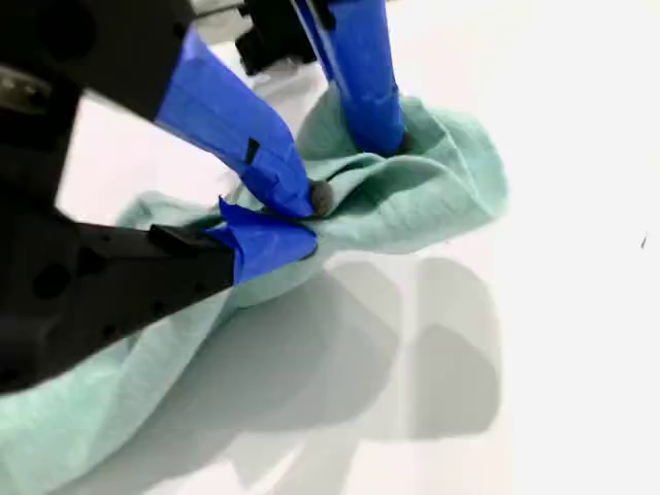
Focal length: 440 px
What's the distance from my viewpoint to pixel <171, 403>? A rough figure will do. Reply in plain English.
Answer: Approximately 198mm.
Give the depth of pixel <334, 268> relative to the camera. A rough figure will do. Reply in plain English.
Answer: 230mm or so.
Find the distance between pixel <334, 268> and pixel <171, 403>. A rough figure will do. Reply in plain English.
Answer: roughly 99mm
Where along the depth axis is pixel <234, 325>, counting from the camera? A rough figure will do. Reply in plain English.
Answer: Depth: 221mm.
